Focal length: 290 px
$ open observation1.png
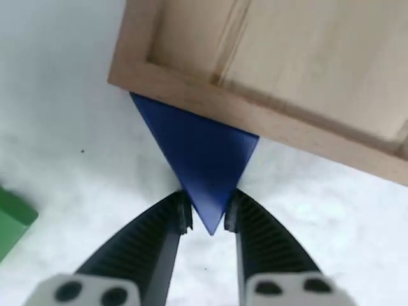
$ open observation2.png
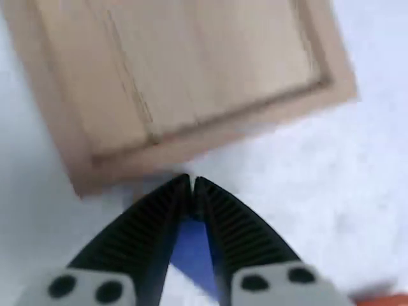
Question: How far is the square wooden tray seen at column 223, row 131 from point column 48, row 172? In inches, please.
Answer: 2.8

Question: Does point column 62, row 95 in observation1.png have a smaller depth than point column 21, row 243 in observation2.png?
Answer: Yes

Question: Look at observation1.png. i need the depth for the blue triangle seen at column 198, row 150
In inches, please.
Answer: 3.8

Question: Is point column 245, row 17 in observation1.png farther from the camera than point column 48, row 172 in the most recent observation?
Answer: No

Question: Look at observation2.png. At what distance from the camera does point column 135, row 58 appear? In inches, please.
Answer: 4.6

